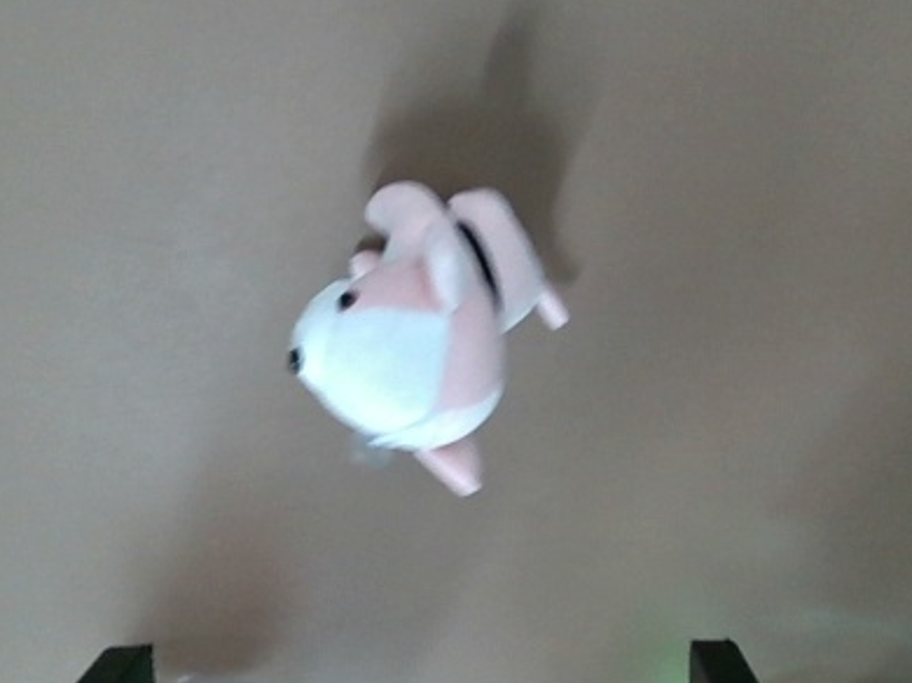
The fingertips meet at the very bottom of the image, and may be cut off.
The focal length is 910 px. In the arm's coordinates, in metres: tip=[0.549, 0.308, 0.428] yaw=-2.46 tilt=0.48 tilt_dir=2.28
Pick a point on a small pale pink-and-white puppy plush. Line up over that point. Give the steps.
Small pale pink-and-white puppy plush: at (396, 347)
Where the gripper would land: (444, 13)
Error right in the picture ≈ -0.027 m
Error up in the picture ≈ -0.126 m
Picture right, in the arm's axes = (cos(yaw), sin(yaw)) = (cos(-2.46), sin(-2.46)) = (-0.777, -0.630)
Picture up, in the arm's axes = (-sin(yaw), cos(yaw)) = (0.630, -0.777)
Move = error right × picture right + error up × picture up = -0.027 × (-0.777, -0.630) + (-0.126) × (0.630, -0.777) = (-0.058, 0.115) m
New position = tip + move = (0.549, 0.308) + (-0.058, 0.115) = (0.491, 0.423) m
Distance to move = √((-0.058)² + 0.115²) = 0.129 m
Lined up to begin with (within 0.02 m)? 0.129 ≥ 0.02, so no
